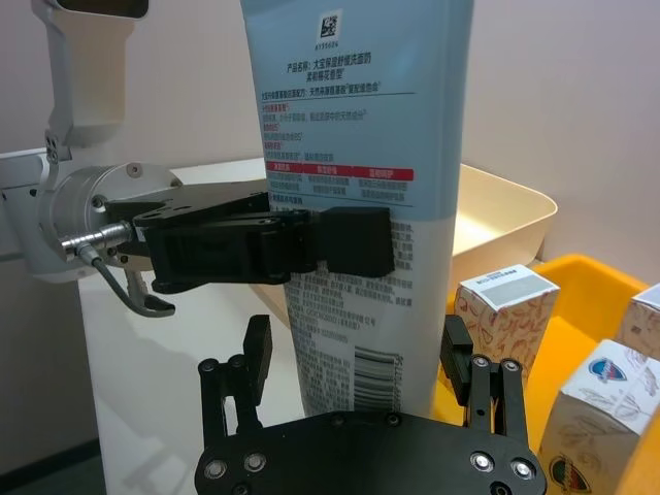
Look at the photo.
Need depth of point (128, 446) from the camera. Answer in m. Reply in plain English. The z-distance from the camera to point (128, 446) is 0.264 m.
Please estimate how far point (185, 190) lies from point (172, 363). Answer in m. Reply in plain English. The distance from point (185, 190) to point (172, 363) is 0.200 m.
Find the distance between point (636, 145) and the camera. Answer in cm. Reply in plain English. Along the camera's viewing axis, point (636, 145) is 39.8 cm out.
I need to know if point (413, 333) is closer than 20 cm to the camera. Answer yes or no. yes
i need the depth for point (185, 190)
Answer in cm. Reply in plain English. The camera is separated from point (185, 190) by 18.4 cm.
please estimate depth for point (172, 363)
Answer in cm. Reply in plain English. The distance between the lens and point (172, 363) is 33.0 cm.
